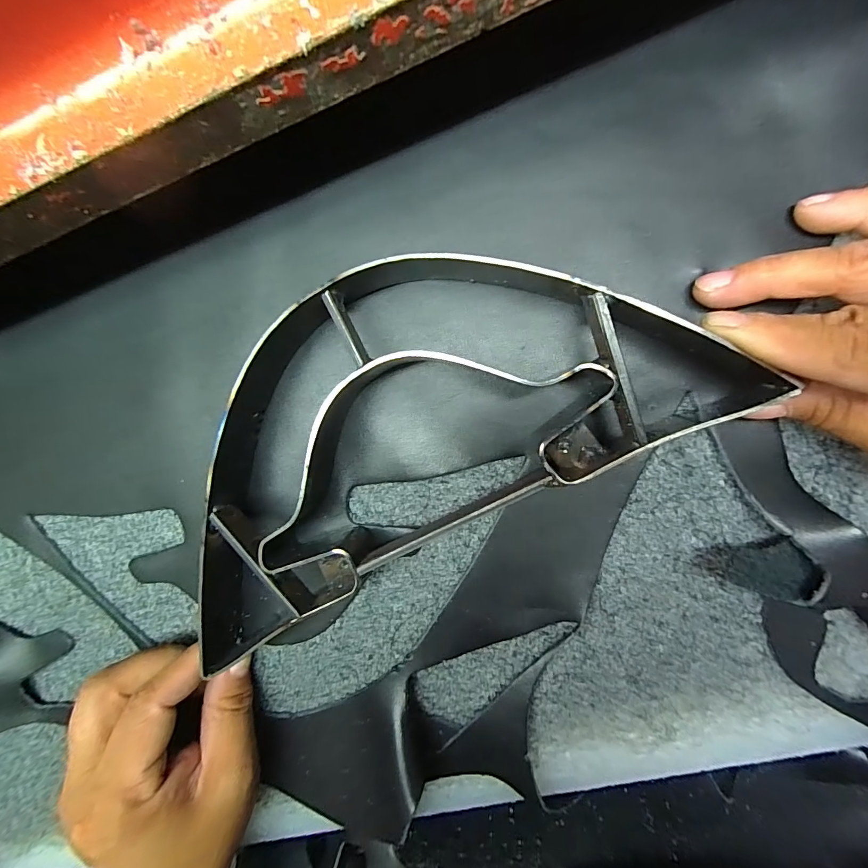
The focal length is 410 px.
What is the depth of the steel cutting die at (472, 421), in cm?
18.0
